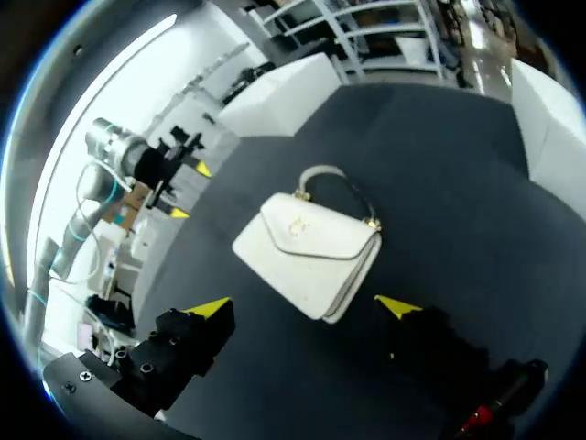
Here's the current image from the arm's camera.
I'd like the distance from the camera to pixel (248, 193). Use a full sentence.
Pixel (248, 193) lies at roughly 47.4 centimetres from the camera.
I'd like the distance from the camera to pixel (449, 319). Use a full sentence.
Pixel (449, 319) lies at roughly 16.4 centimetres from the camera.
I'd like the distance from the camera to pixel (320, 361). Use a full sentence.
Pixel (320, 361) lies at roughly 21.5 centimetres from the camera.
